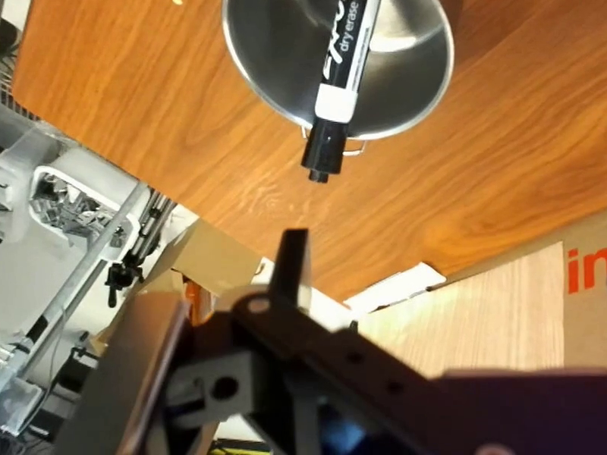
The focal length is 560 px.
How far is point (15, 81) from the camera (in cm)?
40.2
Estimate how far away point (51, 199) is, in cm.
151.3
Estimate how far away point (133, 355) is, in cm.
9.4
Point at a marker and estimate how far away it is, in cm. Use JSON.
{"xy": [357, 4], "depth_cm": 23.5}
